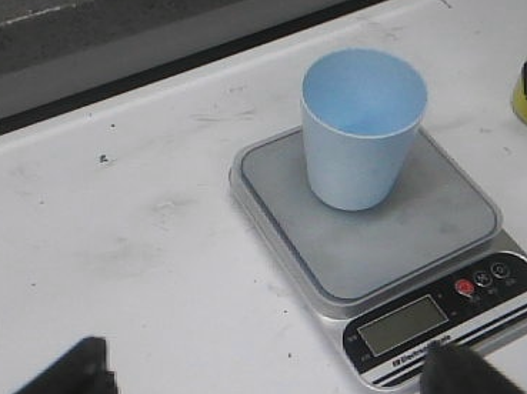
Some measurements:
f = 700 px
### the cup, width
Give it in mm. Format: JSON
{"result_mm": 66}

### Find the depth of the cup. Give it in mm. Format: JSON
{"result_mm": 439}

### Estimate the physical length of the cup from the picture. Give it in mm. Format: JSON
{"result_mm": 99}

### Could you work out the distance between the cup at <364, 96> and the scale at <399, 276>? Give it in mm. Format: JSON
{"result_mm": 114}

